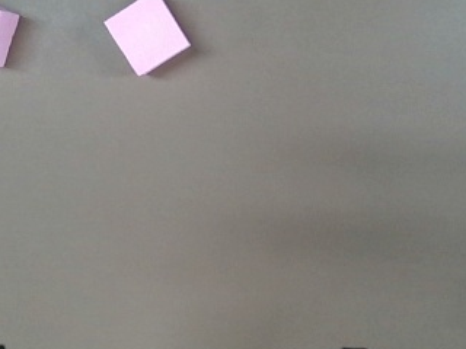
The small pink block located at x=143, y=29 measures 5.9 centimetres across.
The depth of the small pink block located at x=143, y=29 is 55.9 centimetres.
